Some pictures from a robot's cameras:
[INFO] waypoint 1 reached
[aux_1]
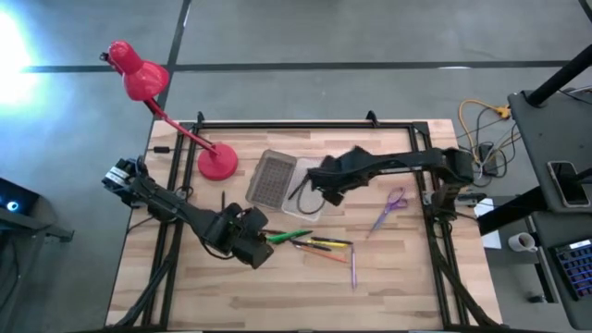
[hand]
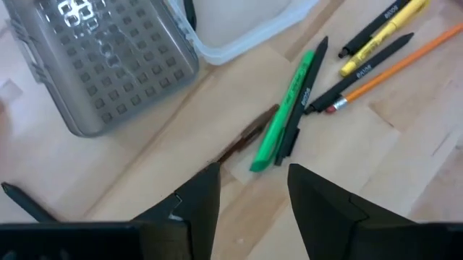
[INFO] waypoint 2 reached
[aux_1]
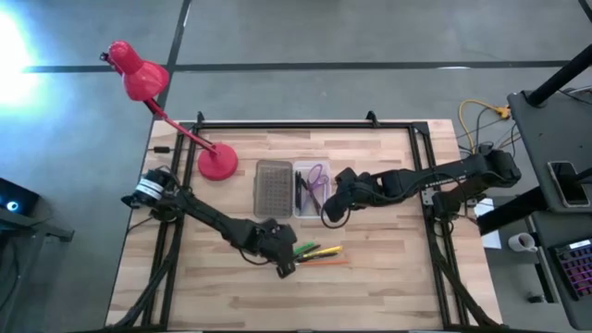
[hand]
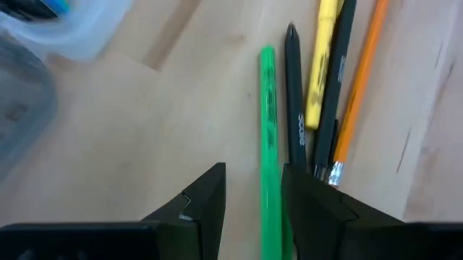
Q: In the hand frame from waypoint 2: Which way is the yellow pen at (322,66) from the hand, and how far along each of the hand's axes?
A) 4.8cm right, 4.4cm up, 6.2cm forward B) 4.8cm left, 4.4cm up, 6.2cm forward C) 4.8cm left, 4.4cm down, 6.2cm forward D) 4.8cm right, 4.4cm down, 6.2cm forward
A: A
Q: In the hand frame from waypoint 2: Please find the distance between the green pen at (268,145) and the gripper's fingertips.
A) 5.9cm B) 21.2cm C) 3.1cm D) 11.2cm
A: C
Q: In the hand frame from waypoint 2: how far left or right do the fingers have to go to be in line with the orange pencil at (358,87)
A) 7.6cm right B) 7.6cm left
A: A
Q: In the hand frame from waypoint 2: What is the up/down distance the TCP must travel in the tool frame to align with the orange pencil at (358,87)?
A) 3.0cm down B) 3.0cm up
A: B
